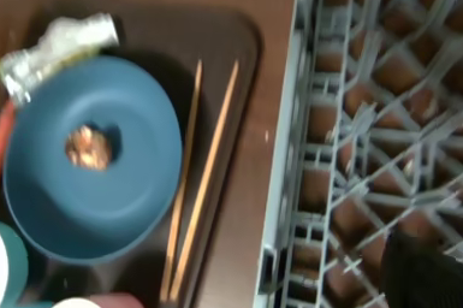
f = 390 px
- Which way along the left-right axis of the frame is the black tray near 174,35 from the hand?
- Left.
- Compared with the dark-blue plate near 85,212, which side is the black tray near 174,35 on in the image, left or right?
- Right.
- Toward the dark-blue plate near 85,212, does the black tray near 174,35 need to move up or down in the image?
- Down.
